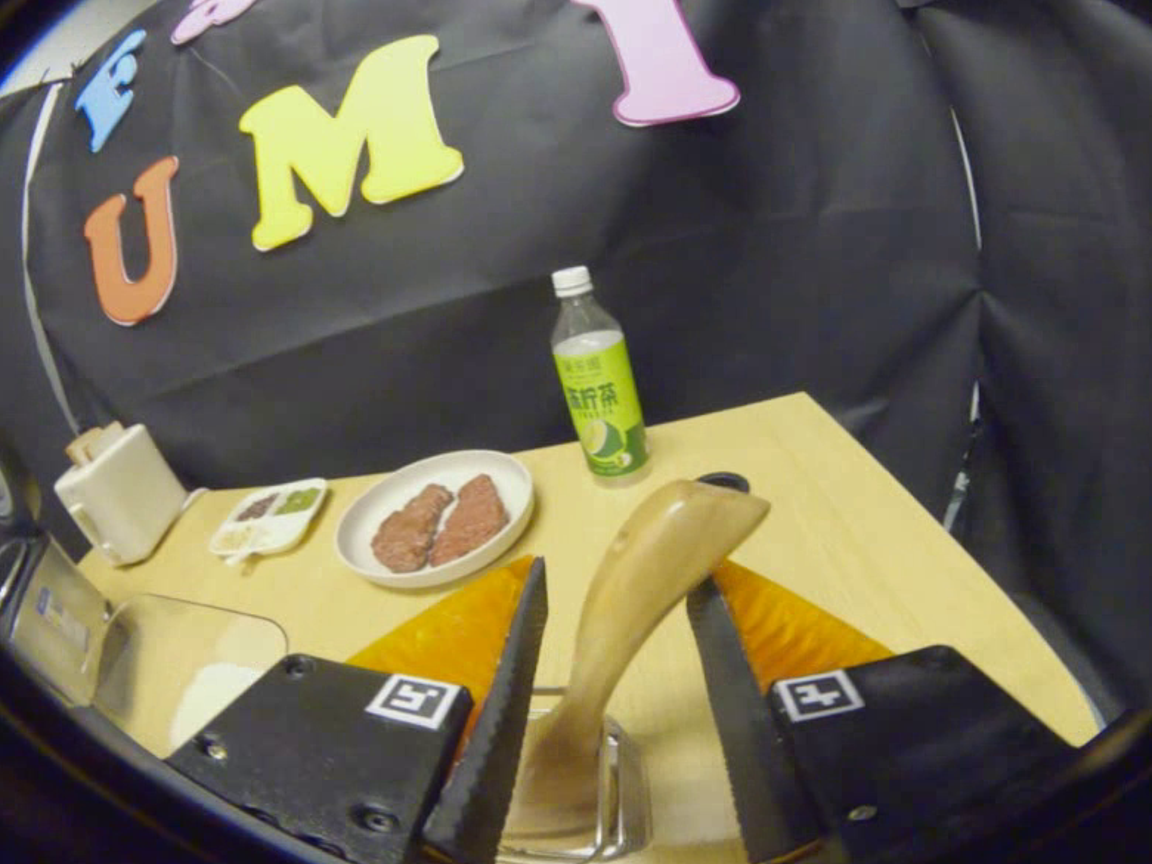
- wooden spoon (x, y): (628,603)
- the green-labelled bottle aperture needed: 0.058 metres
